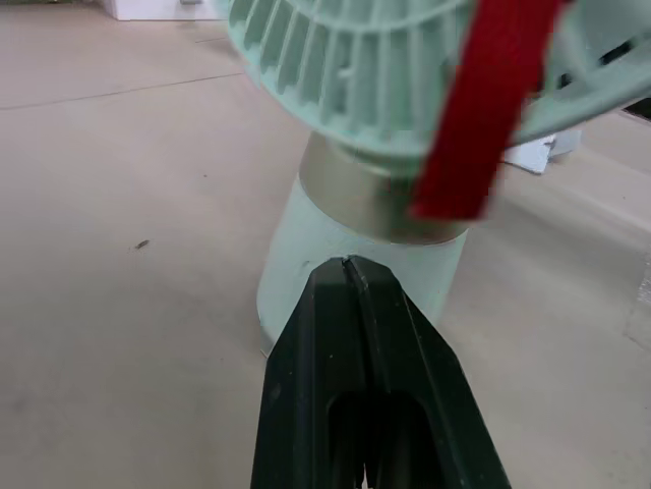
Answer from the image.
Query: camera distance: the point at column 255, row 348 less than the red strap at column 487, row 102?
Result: no
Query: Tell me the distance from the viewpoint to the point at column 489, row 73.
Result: 6.3 cm
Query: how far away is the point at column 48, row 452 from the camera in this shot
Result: 11.2 cm
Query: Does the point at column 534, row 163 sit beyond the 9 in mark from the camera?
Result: yes
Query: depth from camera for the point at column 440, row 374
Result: 6.1 cm
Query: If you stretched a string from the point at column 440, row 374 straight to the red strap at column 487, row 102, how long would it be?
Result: 4.4 cm
